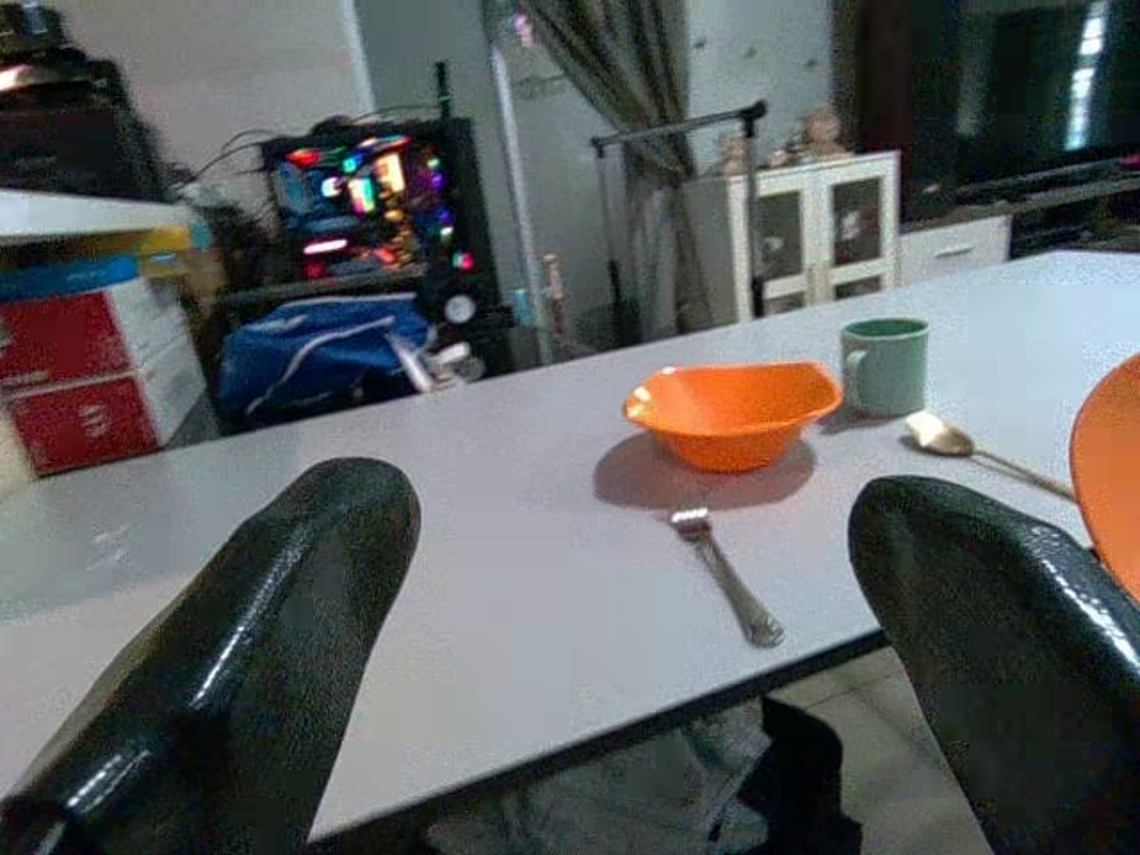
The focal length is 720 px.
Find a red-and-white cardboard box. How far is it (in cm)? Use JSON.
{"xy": [104, 330], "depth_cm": 87.9}
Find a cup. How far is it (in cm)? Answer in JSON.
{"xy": [884, 348], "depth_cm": 64.5}
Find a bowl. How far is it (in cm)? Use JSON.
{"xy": [722, 417], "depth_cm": 68.3}
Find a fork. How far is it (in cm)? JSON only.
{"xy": [761, 627], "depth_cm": 40.6}
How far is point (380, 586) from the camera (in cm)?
9.2
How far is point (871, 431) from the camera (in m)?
0.64
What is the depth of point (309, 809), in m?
0.07
